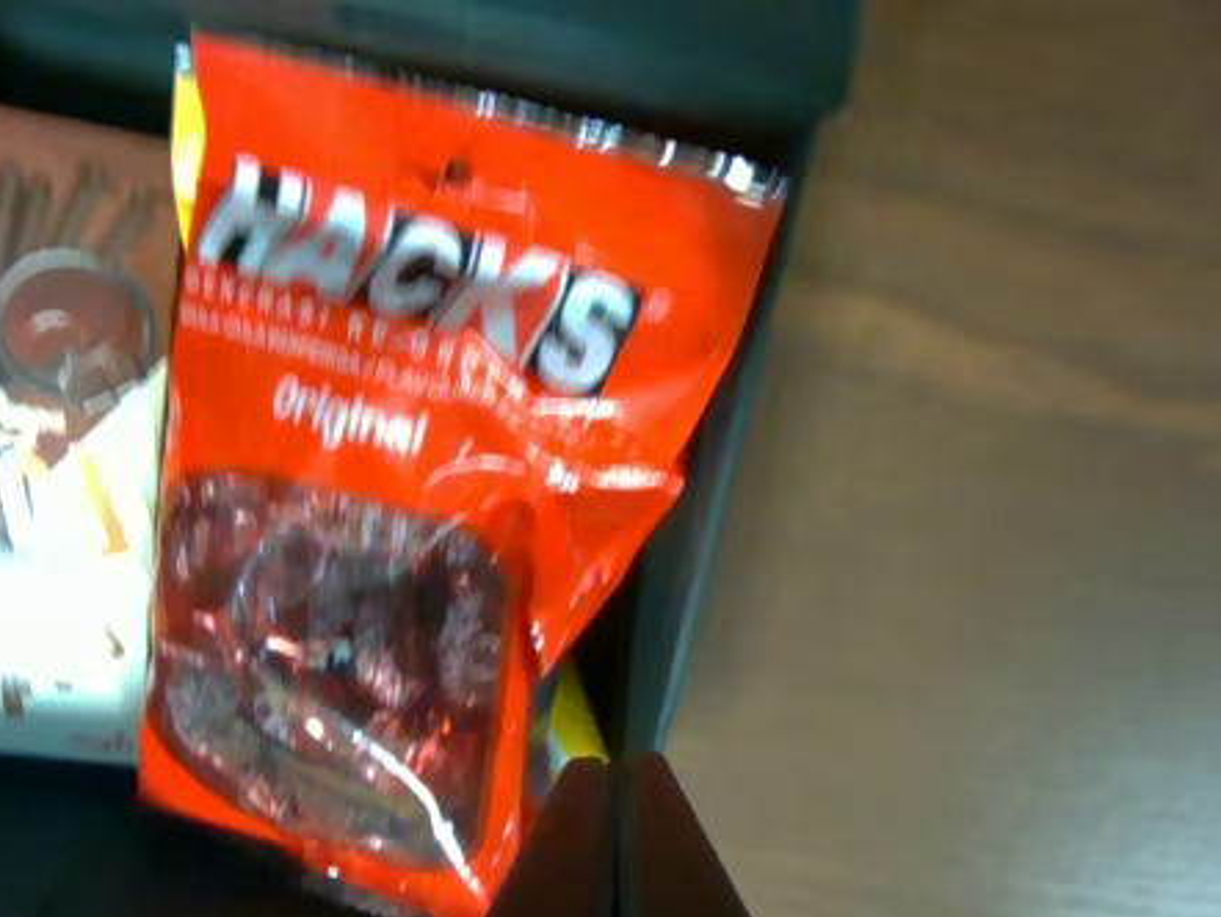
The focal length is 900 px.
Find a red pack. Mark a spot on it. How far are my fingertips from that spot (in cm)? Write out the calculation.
Where the fingertips would meet: pixel (600, 822), depth ≈ 9.5 cm
Red pack: pixel (479, 261), depth ≈ 15.9 cm
Ahead = object depth - fingertip depth = 15.9 - 9.5 = 6.4 cm
Right of the fingertips ≈ -2.2 cm
Down from the fingertips ≈ -7.6 cm
Straight-line distance = √(ahead² + right² + down²) = √(6.4² + (-2.2)² + (-7.6)²) = 10.2 cm
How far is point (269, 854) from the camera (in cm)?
19.4
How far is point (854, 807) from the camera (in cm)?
27.5
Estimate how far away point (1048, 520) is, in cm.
25.0
